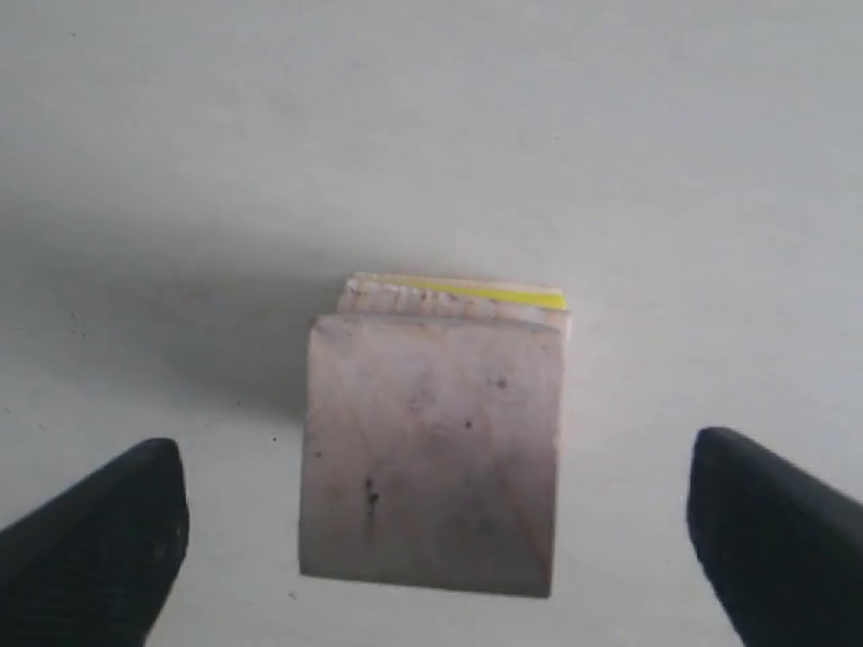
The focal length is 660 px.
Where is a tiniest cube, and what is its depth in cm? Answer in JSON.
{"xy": [429, 450], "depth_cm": 10.2}
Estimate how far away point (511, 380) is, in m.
0.101
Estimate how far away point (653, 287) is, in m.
0.326
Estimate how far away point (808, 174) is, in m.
0.320
